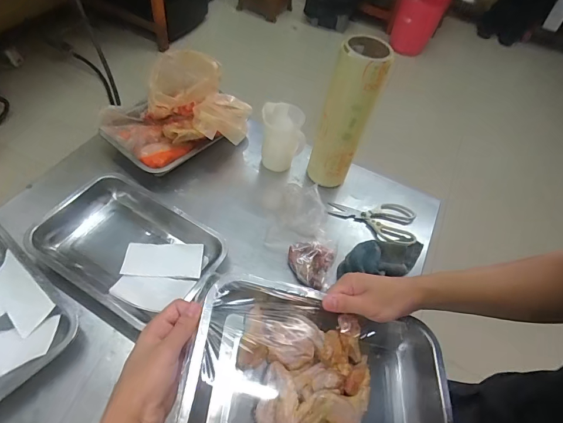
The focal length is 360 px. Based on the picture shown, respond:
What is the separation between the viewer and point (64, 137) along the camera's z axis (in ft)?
6.73

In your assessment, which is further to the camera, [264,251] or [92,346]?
[264,251]

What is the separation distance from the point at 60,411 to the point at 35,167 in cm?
180.4

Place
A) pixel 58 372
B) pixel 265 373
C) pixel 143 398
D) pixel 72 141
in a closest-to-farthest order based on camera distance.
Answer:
pixel 143 398
pixel 265 373
pixel 58 372
pixel 72 141

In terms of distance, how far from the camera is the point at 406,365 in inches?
18.71

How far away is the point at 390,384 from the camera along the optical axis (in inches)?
18.42

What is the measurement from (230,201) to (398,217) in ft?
1.23

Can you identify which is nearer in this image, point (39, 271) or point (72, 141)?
point (39, 271)

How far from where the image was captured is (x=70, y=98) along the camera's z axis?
2.12 m

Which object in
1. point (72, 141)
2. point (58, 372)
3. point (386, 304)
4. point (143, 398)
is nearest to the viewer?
point (143, 398)

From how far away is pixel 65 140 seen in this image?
205.2cm

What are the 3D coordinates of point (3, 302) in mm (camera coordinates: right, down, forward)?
(-447, 145, 581)

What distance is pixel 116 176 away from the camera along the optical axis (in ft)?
2.34

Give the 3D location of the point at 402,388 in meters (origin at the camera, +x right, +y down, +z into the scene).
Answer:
(0.155, 0.227, 0.464)

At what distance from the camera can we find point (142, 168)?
751 millimetres

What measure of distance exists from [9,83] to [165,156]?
6.163 feet

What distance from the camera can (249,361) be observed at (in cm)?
41.2

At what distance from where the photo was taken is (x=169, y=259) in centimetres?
68.3

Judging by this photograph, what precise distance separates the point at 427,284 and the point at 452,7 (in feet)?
8.54

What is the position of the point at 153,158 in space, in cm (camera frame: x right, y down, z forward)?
(-27.1, -11.1, 76.4)

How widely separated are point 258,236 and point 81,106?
1932 millimetres

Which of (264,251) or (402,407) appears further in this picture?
(264,251)

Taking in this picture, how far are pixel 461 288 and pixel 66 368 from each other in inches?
23.03
